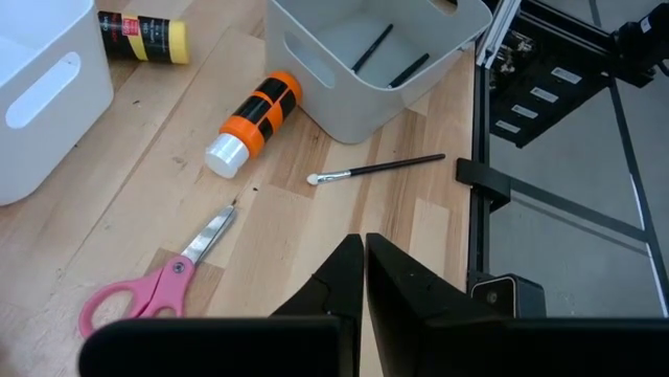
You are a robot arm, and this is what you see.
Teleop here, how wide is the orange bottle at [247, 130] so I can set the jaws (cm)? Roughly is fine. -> Something like 3cm.
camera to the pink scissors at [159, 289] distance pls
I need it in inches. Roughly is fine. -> It's roughly 8in from the lens.
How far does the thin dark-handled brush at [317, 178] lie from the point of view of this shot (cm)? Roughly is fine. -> The camera is 28cm from the thin dark-handled brush at [317, 178].
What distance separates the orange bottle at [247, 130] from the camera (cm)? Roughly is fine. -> 25cm or so.
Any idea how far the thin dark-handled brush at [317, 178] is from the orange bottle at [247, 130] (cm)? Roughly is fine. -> Looks like 7cm.
